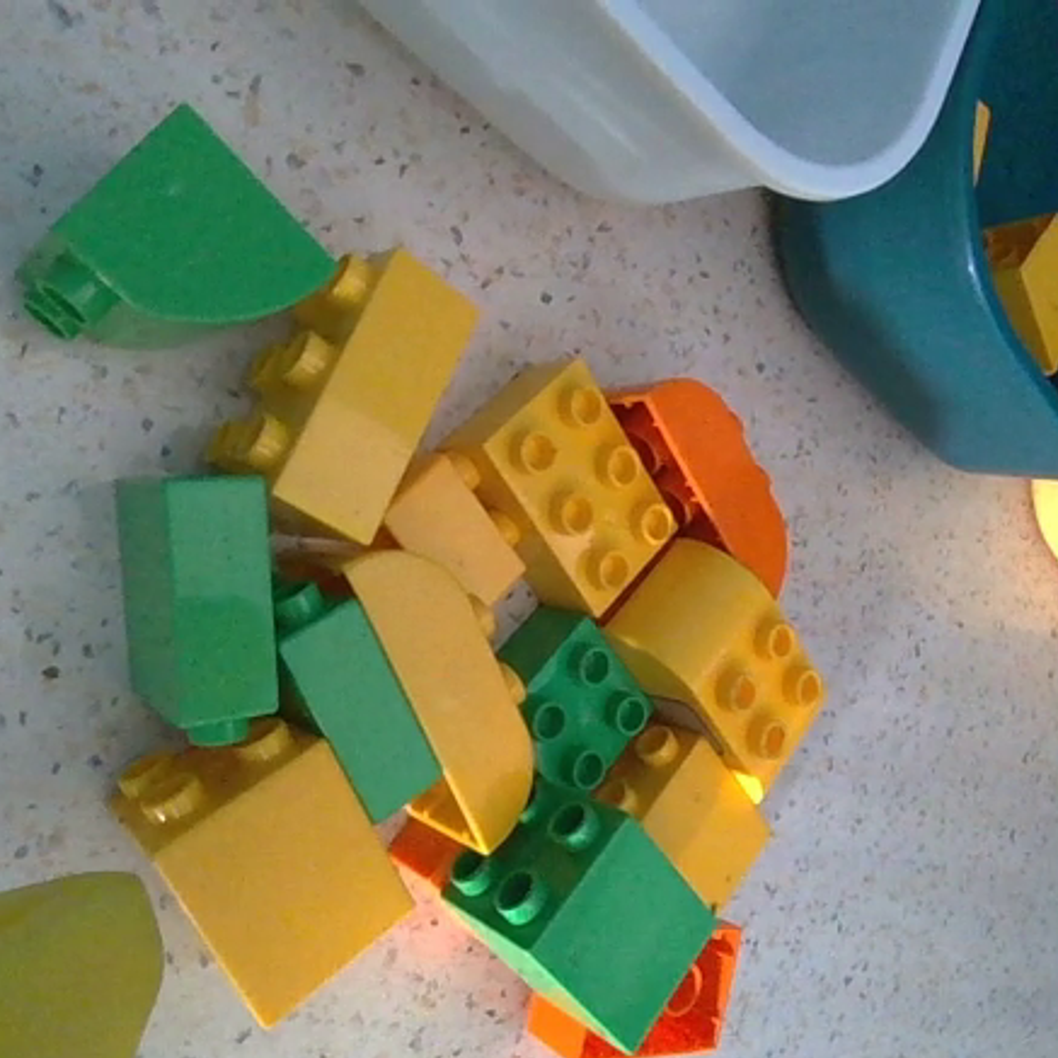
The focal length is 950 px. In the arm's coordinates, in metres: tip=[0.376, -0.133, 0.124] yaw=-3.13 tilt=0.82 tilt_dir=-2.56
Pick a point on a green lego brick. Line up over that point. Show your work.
Green lego brick: pixel (177, 248)
Where the gripper would land: (291, 762)
Gap right in the image ≈ -0.016 m
Gap up in the image ≈ 0.079 m
Image right, in the arm's axes = (cos(yaw), sin(yaw)) = (cos(-3.13), sin(-3.13)) = (-1.000, -0.012)
Image up, in the arm's axes = (-sin(yaw), cos(yaw)) = (0.012, -1.000)
Move = gap right × image right + gap up × image up = -0.016 × (-1.000, -0.012) + 0.079 × (0.012, -1.000) = (0.017, -0.079) m
Goal = tip + move = (0.376, -0.133) + (0.017, -0.079) = (0.393, -0.212) m
Length of the move = √(0.017² + (-0.079)²) = 0.081 m
Lined up already (within 0.02 m)? 0.081 ≥ 0.02, so no
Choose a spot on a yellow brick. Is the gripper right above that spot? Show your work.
Yellow brick: pixel (253, 829)
Where the gripper would land: (291, 762)
Gap right in the image ≈ -0.007 m
Gap up in the image ≈ -0.010 m
Image right, in the arm's axes = (cos(yaw), sin(yaw)) = (cos(-3.13), sin(-3.13)) = (-1.000, -0.012)
Image up, in the arm's axes = (-sin(yaw), cos(yaw)) = (0.012, -1.000)
Move = gap right × image right + gap up × image up = -0.007 × (-1.000, -0.012) + (-0.010) × (0.012, -1.000) = (0.007, 0.010) m
Goal = tip + move = (0.376, -0.133) + (0.007, 0.010) = (0.383, -0.123) m
Length of the move = √(0.007² + 0.010²) = 0.012 m
Lined up (within 0.02 m)? 0.012 < 0.02, so yes
